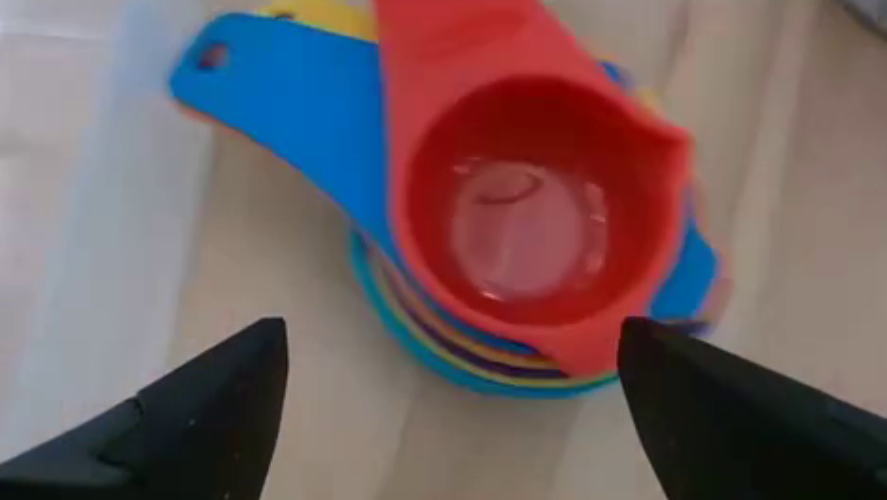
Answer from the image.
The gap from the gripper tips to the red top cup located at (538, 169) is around 6.2 cm.
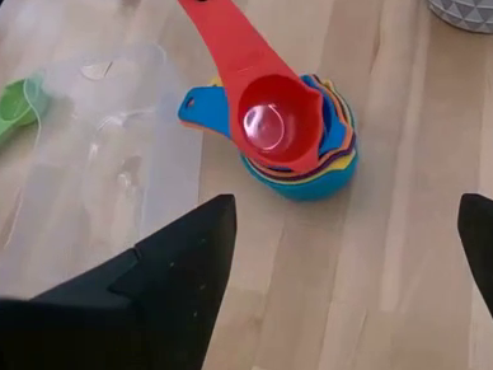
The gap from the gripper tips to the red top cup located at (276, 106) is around 19.1 cm.
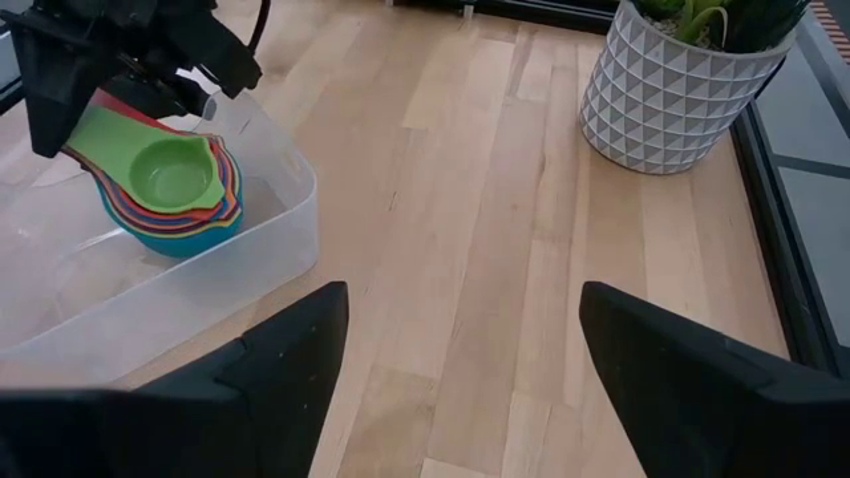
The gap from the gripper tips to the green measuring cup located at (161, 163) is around 26.8 cm.
